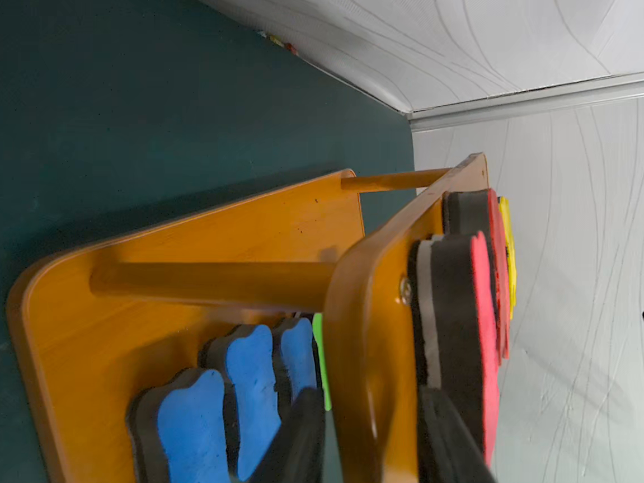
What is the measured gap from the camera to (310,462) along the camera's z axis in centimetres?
7.7

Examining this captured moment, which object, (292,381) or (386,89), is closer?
(292,381)

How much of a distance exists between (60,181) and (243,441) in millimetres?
143

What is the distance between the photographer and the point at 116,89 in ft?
0.621

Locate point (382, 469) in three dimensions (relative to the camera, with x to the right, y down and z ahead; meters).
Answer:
(0.014, 0.045, 0.085)

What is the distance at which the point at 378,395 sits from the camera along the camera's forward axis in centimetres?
8.5

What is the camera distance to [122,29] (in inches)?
7.50

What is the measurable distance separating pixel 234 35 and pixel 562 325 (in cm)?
61.7

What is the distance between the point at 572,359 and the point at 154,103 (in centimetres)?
66.9

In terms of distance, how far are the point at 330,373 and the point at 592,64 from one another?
56.2 centimetres

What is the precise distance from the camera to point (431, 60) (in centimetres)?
40.9

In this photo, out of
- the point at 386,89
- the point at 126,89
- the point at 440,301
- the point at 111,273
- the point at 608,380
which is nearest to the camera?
the point at 440,301

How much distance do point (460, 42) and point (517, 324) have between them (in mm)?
452

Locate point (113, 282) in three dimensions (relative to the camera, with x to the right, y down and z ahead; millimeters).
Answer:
(-81, 14, 165)

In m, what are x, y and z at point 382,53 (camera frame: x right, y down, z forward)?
(0.066, -0.188, 0.379)

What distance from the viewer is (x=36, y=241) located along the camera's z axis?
0.540 feet

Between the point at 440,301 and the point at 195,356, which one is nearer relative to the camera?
the point at 440,301

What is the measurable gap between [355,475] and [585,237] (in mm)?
627

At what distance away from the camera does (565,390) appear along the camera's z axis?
59.1 cm

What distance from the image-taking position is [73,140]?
0.175 meters

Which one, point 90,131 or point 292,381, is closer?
point 90,131

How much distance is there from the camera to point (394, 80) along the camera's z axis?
470 millimetres

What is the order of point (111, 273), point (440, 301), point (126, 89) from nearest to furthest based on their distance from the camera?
point (440, 301)
point (111, 273)
point (126, 89)
